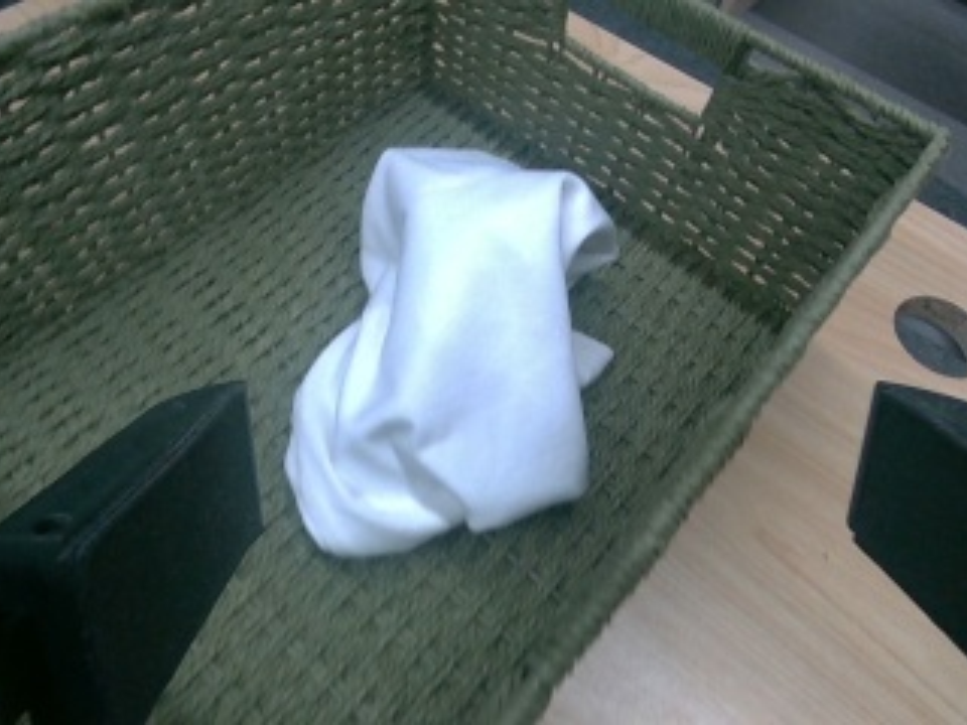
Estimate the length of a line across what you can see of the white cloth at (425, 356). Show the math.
Real size ≈ 10.3 cm
Edge pixels: (333, 339), (582, 386)
Size in the image = √((582 - 333)² + (386 - 339)²) = 253 px
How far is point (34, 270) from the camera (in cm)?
26.6
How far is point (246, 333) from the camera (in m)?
0.30
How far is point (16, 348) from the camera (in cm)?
28.2
